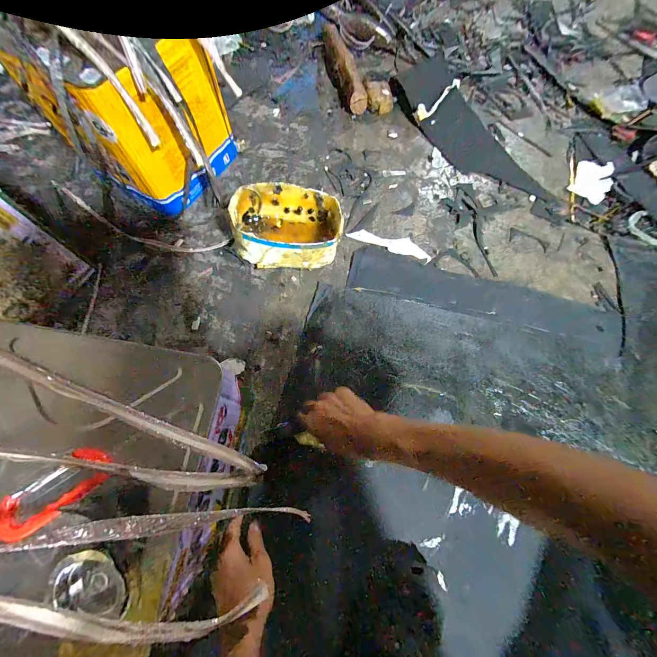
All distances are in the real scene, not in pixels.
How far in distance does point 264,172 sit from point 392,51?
594 mm

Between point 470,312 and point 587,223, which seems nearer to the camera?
point 470,312

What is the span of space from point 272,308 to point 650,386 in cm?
69.4

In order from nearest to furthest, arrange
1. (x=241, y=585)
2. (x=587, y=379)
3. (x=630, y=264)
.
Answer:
(x=241, y=585)
(x=587, y=379)
(x=630, y=264)

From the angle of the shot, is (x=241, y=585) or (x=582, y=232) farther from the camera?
(x=582, y=232)

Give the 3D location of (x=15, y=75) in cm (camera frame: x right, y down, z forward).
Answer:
(-48.2, -38.9, 45.9)

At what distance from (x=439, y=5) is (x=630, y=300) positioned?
1069 millimetres

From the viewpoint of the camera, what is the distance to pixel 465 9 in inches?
37.79

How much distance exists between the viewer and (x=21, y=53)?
413mm

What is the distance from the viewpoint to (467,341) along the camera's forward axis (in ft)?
1.822

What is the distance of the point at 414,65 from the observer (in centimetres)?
85.5

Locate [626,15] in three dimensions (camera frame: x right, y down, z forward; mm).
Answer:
(960, -1009, 962)

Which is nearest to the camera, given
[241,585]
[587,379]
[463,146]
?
[241,585]

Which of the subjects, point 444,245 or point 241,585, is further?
point 444,245

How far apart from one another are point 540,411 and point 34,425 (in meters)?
0.676

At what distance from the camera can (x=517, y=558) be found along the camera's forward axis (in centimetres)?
42.7

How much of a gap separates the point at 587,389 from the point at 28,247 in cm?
94.0

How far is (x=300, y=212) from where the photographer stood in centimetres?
60.5

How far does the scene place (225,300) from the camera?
0.573 meters

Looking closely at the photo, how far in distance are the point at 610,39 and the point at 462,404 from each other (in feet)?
4.139

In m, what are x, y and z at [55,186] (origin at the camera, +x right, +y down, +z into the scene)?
(-0.594, -0.310, 0.649)

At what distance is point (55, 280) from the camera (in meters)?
0.497

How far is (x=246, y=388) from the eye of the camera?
1.716 ft
